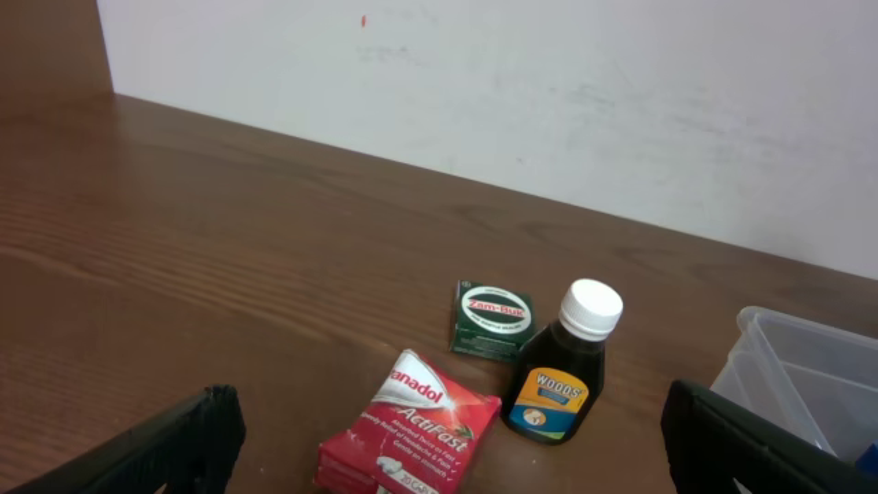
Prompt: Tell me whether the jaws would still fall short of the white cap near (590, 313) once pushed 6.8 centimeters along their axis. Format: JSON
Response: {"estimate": true}

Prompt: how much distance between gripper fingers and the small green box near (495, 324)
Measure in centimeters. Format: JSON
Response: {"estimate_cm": 24}

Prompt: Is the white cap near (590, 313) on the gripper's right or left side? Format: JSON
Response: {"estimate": "right"}

